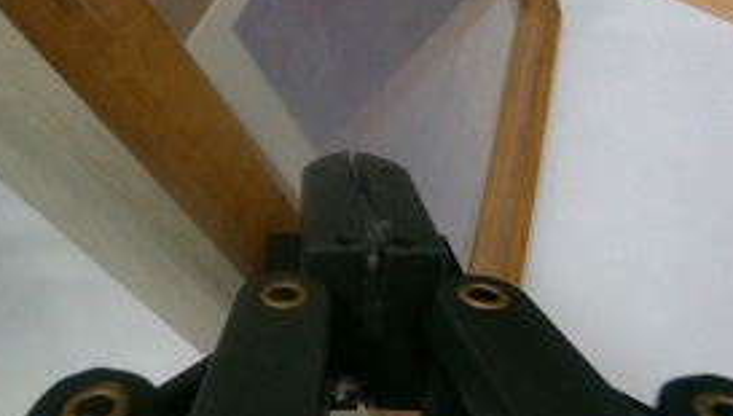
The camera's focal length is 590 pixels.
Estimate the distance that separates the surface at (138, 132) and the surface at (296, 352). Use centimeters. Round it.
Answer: 4 cm
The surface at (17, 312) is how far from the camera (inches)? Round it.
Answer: 9 in
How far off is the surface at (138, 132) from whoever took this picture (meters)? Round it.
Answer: 0.08 m
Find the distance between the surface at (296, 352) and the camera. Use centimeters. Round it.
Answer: 6 cm
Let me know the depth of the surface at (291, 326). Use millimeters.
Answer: 68 mm
